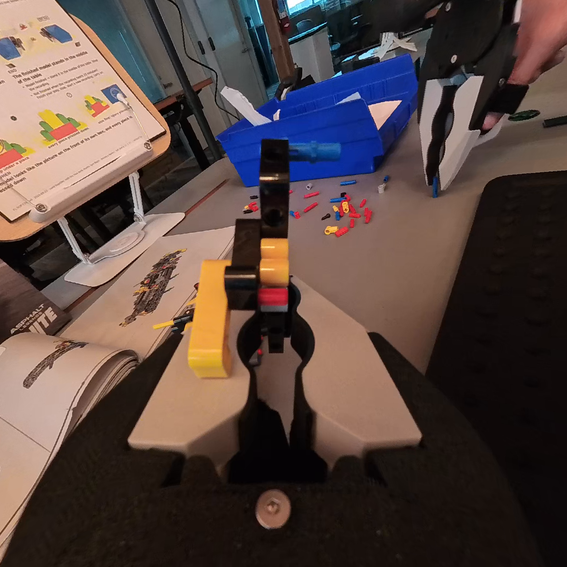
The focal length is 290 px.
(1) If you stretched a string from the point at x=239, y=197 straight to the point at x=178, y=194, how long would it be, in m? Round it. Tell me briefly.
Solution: Roughly 0.25 m in a straight line.
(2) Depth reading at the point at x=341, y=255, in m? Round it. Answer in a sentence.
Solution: That's 0.33 m.
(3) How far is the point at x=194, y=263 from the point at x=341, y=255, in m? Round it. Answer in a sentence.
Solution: It comes to 0.21 m.
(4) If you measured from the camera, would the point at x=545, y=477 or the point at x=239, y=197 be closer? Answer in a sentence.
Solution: The point at x=545, y=477 is closest.
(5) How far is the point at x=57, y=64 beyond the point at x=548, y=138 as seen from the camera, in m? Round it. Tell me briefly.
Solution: By about 0.09 m.
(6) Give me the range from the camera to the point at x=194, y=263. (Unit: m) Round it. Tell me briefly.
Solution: Somewhere near 0.42 m.
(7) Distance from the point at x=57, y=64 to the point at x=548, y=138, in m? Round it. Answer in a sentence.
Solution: My estimate is 0.67 m.
